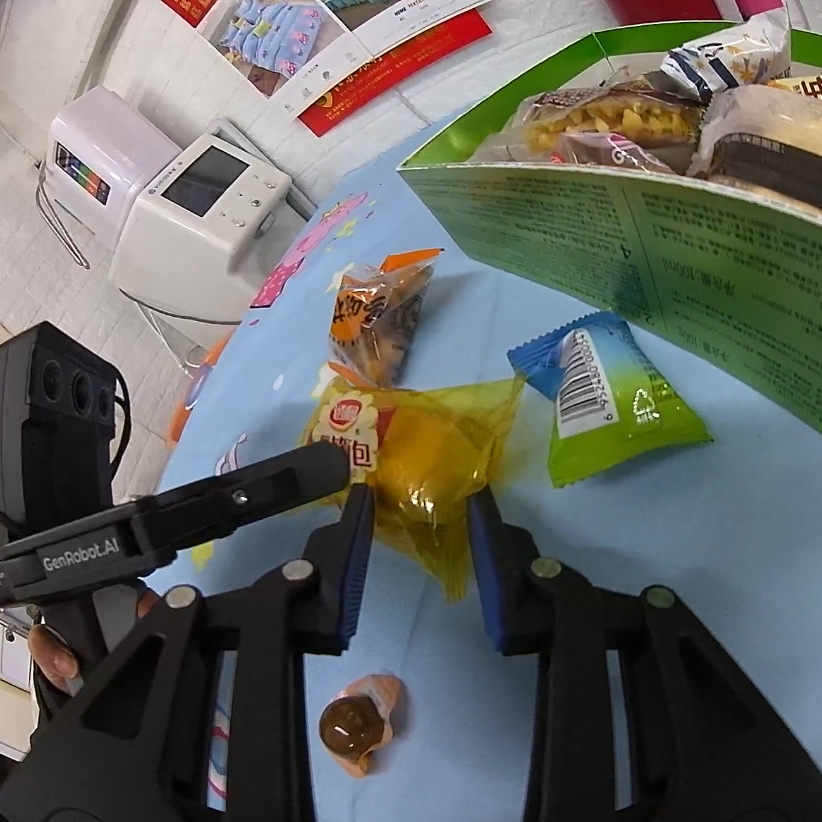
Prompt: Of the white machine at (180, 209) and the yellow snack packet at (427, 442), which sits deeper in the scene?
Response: the white machine

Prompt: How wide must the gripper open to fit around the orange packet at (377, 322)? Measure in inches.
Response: 1.8 in

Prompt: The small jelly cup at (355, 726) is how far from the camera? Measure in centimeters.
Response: 9.8 cm

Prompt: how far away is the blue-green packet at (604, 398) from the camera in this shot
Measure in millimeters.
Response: 98 mm

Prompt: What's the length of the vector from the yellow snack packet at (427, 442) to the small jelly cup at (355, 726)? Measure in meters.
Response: 0.106 m

